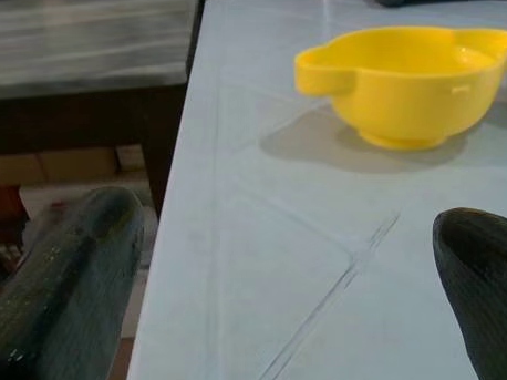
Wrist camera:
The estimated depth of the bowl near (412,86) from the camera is 24.5 centimetres.
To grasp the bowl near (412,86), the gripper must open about 11.6 centimetres.
